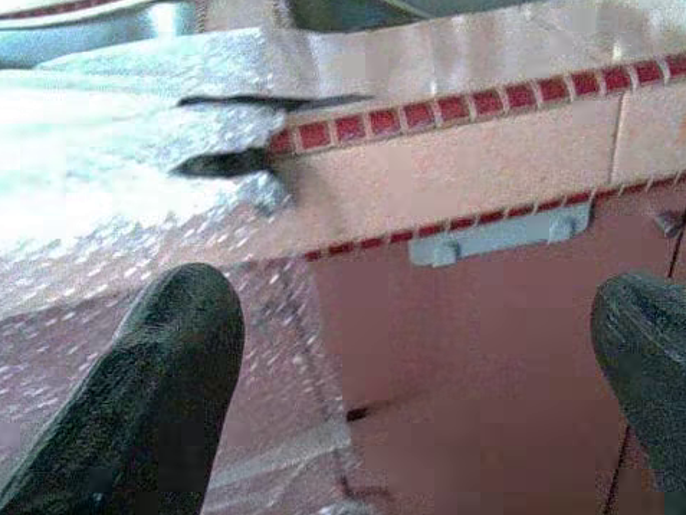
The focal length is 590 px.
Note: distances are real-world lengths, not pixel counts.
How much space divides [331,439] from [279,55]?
295 mm

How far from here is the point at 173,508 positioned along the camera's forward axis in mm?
73

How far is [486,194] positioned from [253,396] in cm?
21.9

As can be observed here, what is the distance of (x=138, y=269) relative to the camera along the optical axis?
325 mm

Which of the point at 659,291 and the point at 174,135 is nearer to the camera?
the point at 659,291

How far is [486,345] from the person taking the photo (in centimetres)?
50.0

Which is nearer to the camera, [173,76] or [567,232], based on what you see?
[173,76]

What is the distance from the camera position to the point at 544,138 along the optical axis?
32.9 centimetres

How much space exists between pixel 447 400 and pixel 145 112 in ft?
1.189

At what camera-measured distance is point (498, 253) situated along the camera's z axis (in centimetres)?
43.9

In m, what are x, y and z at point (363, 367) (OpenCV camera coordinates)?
(0.017, 0.093, 0.488)

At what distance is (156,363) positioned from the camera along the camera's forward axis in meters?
0.073

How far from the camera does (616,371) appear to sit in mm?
94

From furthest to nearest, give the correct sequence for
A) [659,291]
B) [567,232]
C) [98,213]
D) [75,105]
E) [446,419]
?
[446,419]
[567,232]
[75,105]
[98,213]
[659,291]

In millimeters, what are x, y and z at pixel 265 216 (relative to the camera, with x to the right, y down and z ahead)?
(-42, -22, 323)

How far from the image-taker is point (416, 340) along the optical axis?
0.479 meters

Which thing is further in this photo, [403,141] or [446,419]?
[446,419]

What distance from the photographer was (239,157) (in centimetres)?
30.5

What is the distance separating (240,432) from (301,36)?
0.308 metres

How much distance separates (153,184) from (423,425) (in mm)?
364

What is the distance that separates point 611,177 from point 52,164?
1.043 feet

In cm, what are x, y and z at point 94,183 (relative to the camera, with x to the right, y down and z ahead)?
(-12.3, -3.6, 30.2)

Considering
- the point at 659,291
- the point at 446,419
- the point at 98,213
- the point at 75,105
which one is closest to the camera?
the point at 659,291
